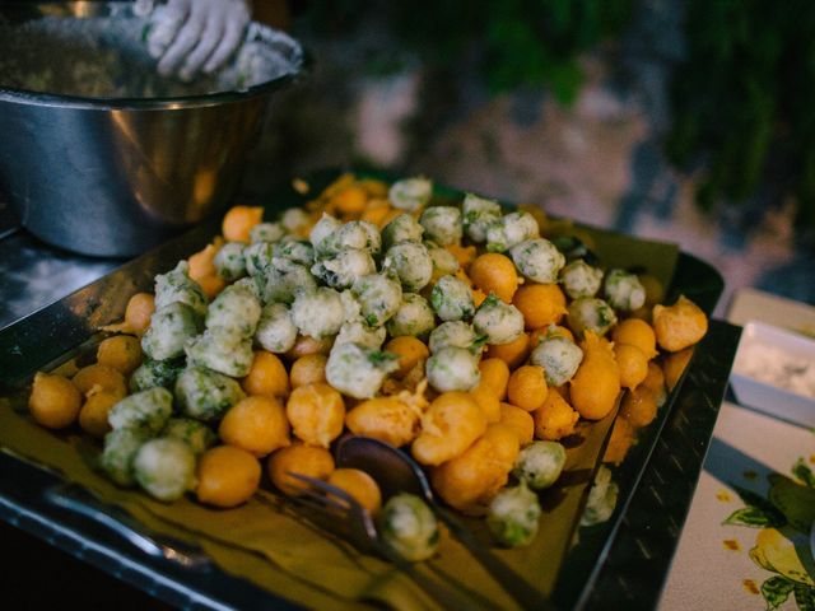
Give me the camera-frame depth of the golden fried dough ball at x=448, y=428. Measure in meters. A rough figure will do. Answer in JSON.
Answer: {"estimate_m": 0.55}
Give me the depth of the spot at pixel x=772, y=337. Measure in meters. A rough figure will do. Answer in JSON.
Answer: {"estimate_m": 0.77}
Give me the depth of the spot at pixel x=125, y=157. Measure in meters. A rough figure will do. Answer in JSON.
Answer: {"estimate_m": 0.69}
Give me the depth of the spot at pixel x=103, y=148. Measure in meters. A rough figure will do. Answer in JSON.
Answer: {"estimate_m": 0.68}
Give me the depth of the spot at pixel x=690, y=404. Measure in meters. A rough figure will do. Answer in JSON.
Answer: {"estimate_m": 0.66}
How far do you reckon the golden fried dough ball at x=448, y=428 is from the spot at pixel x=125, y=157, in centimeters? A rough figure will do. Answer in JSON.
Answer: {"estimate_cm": 32}
